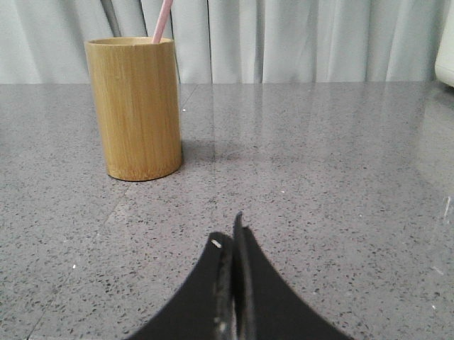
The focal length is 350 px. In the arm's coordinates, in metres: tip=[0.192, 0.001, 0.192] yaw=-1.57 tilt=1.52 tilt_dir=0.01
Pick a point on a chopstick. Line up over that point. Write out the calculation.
Chopstick: pixel (162, 21)
Going straight down, the gripper lands: below the image
Offset right in the image ≈ -0.056 m
Offset up in the image ≈ 0.235 m
Image right, in the arm's axes = (cos(yaw), sin(yaw)) = (cos(-1.57), sin(-1.57)) = (0.001, -1.000)
Image up, in the arm's axes = (-sin(yaw), cos(yaw)) = (1.000, 0.001)
Move = offset right · image right + offset up · image up = -0.056 · (0.001, -1.000) + 0.235 · (1.000, 0.001) = (0.235, 0.056) m
Goal = tip + move = (0.192, 0.001) + (0.235, 0.056) = (0.427, 0.057) m
Length of the move = √(0.235² + 0.056²) = 0.242 m
Lined up before the move (within 0.02 m)? 0.242 ≥ 0.02, so no
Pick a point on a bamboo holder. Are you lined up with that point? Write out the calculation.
Bamboo holder: pixel (138, 106)
Going straight down, the gripper lands: below the image
Offset right in the image ≈ -0.084 m
Offset up in the image ≈ 0.219 m
Image right, in the arm's axes = (cos(yaw), sin(yaw)) = (cos(-1.57), sin(-1.57)) = (0.001, -1.000)
Image up, in the arm's axes = (-sin(yaw), cos(yaw)) = (1.000, 0.001)
Move = offset right · image right + offset up · image up = -0.084 · (0.001, -1.000) + 0.219 · (1.000, 0.001) = (0.219, 0.084) m
Goal = tip + move = (0.192, 0.001) + (0.219, 0.084) = (0.411, 0.085) m
Length of the move = √(0.219² + 0.084²) = 0.235 m
Lined up (within 0.02 m)? 0.235 ≥ 0.02, so no
